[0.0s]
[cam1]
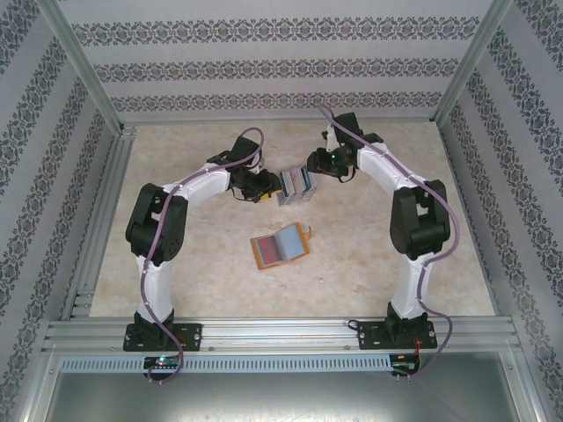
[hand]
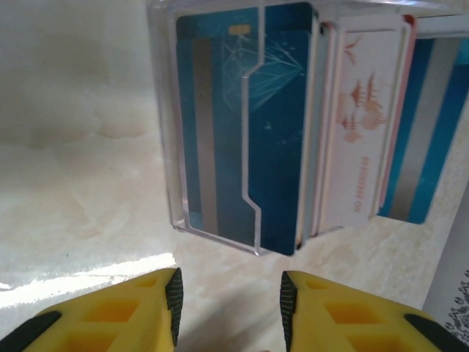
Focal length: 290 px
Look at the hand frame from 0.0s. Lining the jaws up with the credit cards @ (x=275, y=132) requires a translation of 15 millimetres to the right and 41 millimetres up.
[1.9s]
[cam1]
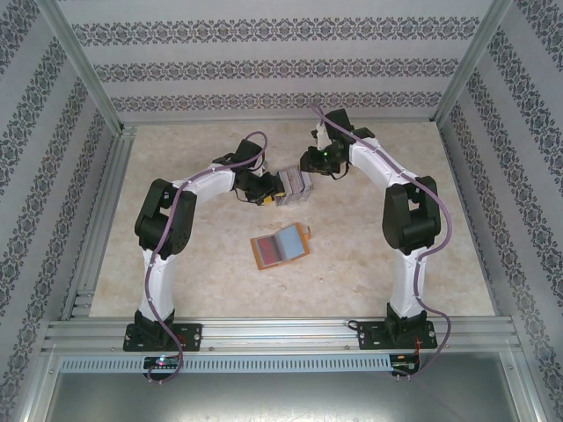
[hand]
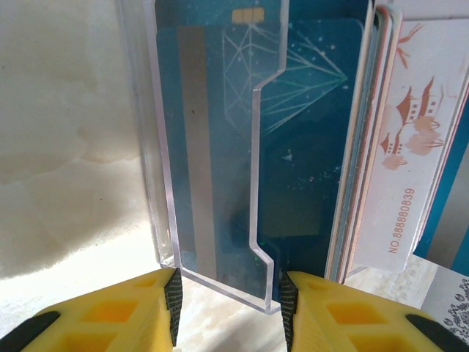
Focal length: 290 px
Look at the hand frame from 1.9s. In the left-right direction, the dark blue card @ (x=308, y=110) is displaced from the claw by 17 millimetres to the right.
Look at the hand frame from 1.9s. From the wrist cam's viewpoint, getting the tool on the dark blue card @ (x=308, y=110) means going up.
